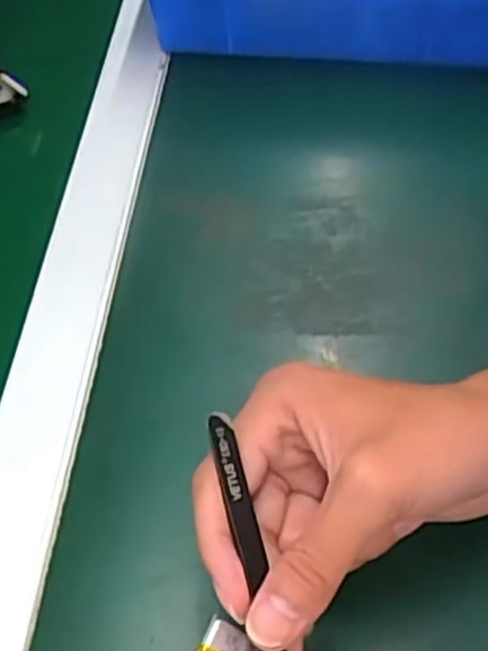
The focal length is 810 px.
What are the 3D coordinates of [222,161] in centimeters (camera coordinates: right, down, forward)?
(-1.2, -9.6, 49.8)

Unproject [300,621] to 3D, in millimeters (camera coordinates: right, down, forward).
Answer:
(18, 97, 258)

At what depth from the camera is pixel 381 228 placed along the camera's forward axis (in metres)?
0.456

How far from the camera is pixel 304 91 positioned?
542mm

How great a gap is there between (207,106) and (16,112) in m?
0.118

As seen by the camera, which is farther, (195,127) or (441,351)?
(195,127)

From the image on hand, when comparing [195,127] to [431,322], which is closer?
[431,322]

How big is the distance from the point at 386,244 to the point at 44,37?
58.6 cm

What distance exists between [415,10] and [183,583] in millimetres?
361

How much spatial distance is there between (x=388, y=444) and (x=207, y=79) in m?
0.345

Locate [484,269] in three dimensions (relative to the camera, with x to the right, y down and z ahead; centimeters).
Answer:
(12.8, -2.9, 43.4)

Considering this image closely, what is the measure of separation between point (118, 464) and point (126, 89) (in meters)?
0.271

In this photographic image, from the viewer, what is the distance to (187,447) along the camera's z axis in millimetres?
375

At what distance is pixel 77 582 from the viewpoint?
334mm

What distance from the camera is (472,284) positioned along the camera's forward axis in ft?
1.396

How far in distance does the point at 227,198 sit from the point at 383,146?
108 millimetres

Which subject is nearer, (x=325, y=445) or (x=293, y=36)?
(x=325, y=445)

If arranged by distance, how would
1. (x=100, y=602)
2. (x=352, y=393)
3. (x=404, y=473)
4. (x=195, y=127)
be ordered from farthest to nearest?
(x=195, y=127) → (x=100, y=602) → (x=352, y=393) → (x=404, y=473)

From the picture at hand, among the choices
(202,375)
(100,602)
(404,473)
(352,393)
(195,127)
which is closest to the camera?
(404,473)

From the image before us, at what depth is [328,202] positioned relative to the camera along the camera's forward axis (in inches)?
18.52

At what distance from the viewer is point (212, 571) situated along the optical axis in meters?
0.270

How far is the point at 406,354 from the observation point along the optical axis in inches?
15.99

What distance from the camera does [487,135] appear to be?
0.512m
